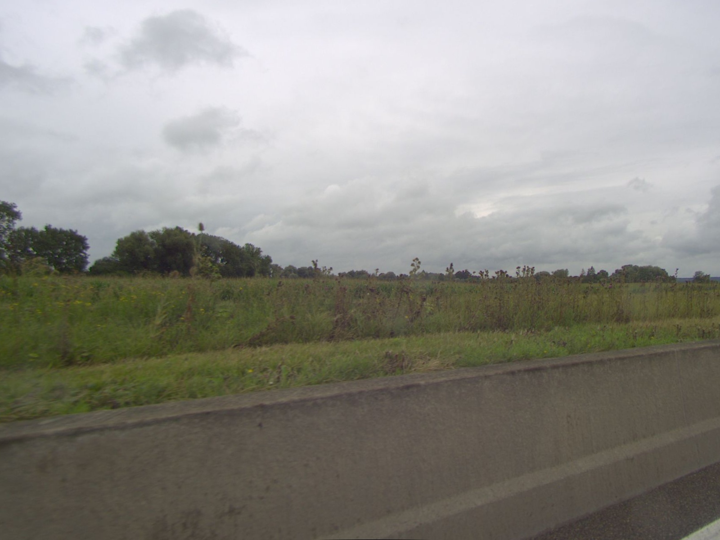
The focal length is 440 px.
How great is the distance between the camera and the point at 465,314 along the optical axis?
5195 millimetres

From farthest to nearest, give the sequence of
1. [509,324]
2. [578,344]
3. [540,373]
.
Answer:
[509,324] → [578,344] → [540,373]

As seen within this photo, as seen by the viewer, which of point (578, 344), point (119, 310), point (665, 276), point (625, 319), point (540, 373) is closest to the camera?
point (540, 373)

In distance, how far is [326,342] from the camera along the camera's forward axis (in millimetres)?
3674

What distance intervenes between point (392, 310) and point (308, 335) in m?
1.74

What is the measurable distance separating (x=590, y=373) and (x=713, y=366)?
182cm

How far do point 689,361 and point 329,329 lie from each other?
3.08 m

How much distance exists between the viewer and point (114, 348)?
313 centimetres

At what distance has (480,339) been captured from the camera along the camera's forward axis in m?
3.77

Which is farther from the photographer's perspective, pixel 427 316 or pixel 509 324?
pixel 509 324

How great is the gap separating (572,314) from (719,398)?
78.0 inches

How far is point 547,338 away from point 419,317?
49.5 inches

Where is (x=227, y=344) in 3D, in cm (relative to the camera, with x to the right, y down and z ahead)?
(-103, 56, 352)

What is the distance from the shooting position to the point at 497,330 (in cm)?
478

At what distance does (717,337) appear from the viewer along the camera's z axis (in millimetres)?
4139

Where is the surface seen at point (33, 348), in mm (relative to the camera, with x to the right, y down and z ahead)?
(-2146, 498, 3003)

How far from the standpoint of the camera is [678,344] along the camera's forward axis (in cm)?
362

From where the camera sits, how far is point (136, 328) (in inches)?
138

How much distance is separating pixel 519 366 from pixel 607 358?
0.84 m

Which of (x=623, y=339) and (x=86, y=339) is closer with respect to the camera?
(x=86, y=339)

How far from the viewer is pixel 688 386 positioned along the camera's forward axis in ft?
11.9

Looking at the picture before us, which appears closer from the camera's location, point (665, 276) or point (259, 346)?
point (259, 346)

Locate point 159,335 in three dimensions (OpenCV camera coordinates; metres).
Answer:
(-1.53, 0.48, 3.44)
